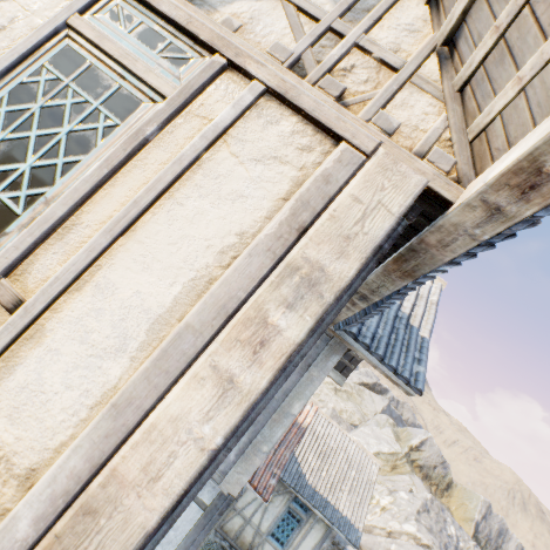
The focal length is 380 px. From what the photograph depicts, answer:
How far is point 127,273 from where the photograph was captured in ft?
6.32

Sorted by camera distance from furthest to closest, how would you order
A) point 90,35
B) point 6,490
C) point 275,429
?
point 275,429
point 90,35
point 6,490

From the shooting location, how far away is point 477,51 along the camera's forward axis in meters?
2.21

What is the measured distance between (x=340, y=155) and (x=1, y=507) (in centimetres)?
240

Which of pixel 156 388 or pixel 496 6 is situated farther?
pixel 496 6

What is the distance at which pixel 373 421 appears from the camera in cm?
4041

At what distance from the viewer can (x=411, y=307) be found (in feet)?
25.0

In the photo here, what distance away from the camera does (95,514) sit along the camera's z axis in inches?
64.9

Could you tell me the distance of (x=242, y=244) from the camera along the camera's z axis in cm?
201

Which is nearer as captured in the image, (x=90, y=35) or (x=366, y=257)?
(x=366, y=257)

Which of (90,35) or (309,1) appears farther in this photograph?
(309,1)

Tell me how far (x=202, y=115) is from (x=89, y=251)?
1034mm

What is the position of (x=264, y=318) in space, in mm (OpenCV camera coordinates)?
(-59, 219, 1921)

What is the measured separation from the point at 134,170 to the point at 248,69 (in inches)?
36.6

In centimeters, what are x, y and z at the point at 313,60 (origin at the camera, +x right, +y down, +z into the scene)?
(25, -142, 246)

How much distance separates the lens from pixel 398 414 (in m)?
51.0

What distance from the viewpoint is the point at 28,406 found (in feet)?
5.69

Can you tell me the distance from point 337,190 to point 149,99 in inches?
49.7

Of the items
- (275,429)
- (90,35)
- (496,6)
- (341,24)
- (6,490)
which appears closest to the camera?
(6,490)

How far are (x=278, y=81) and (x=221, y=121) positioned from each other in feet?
1.44

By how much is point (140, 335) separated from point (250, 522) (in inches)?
615

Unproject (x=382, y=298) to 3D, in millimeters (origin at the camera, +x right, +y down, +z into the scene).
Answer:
(1073, 231, 3868)

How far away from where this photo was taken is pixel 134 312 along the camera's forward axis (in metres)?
1.88
